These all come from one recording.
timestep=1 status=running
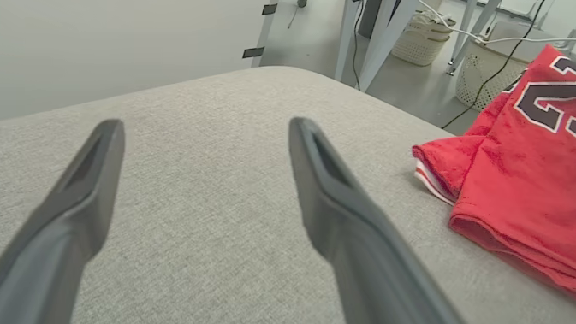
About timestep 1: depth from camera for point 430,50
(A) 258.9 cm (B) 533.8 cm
A
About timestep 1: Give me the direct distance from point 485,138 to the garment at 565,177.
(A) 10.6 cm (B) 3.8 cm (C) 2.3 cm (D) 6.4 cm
D
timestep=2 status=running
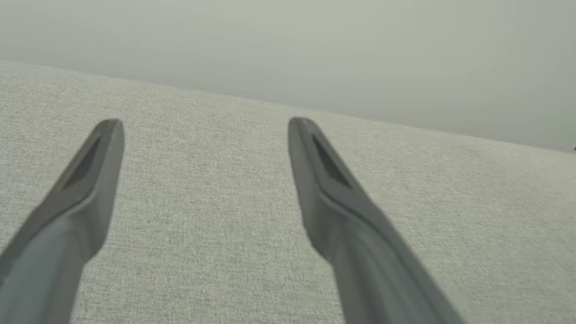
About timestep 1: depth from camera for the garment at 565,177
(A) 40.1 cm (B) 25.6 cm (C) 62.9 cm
A
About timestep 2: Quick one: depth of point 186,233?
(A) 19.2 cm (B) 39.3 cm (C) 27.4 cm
C
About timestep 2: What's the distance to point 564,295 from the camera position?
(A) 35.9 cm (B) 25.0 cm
A
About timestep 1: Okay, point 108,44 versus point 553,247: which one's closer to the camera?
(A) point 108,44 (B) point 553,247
B
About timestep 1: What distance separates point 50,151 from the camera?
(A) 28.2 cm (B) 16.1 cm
A
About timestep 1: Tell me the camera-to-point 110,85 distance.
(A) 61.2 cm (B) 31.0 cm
A
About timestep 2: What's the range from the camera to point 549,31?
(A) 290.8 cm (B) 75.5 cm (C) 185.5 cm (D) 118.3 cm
B
